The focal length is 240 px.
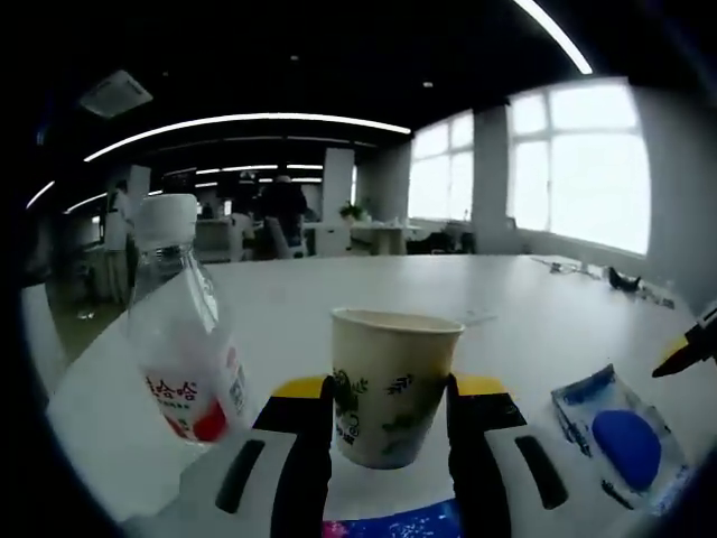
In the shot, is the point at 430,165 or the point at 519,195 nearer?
the point at 519,195

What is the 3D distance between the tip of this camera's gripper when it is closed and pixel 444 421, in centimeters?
10.8

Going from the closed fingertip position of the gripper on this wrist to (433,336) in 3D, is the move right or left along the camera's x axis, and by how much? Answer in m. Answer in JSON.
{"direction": "right", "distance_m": 0.023}

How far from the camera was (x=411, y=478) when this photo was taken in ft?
0.394

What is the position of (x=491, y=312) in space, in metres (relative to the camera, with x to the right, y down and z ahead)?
(0.208, 0.070, 0.421)

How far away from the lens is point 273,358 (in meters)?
0.251

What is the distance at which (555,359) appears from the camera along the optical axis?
0.253 m

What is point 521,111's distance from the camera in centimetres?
199.9

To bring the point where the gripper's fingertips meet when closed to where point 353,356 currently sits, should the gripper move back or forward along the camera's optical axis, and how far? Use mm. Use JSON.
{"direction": "back", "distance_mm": 28}

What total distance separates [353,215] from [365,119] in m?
1.742

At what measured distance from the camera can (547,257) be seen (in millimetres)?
1304

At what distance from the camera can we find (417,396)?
0.093 m

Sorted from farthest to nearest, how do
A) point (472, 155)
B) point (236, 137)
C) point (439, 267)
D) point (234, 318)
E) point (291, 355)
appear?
1. point (236, 137)
2. point (472, 155)
3. point (439, 267)
4. point (234, 318)
5. point (291, 355)

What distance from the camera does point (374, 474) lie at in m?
0.123

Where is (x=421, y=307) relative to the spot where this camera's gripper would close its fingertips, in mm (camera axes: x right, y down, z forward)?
(74, 9, 310)

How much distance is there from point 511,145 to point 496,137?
0.266m

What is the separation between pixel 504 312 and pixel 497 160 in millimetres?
2825

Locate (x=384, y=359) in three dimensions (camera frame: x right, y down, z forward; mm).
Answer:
(1, 34, 92)

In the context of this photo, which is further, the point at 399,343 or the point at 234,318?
the point at 234,318

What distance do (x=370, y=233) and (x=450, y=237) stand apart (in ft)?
5.569

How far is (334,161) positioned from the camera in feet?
17.103

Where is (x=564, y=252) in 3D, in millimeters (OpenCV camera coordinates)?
(1797, -225, 1862)

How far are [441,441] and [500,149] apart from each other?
3163 millimetres

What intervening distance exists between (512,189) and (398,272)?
2.454 metres

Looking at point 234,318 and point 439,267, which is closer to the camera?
point 234,318

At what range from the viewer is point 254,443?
5.1 centimetres

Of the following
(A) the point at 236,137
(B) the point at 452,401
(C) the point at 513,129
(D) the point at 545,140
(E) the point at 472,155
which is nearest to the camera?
(B) the point at 452,401
